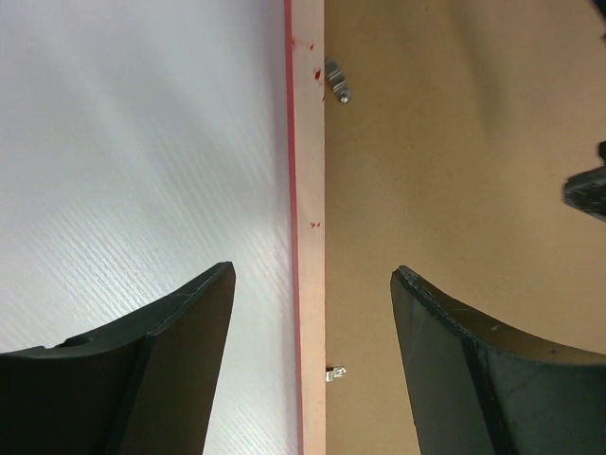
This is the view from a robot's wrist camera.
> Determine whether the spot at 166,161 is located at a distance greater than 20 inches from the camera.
No.
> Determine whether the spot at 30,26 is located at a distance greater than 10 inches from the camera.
No.
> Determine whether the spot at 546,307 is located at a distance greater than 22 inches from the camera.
No.
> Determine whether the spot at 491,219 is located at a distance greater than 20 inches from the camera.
No.
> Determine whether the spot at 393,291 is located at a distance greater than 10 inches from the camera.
No.
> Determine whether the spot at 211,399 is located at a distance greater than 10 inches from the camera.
No.
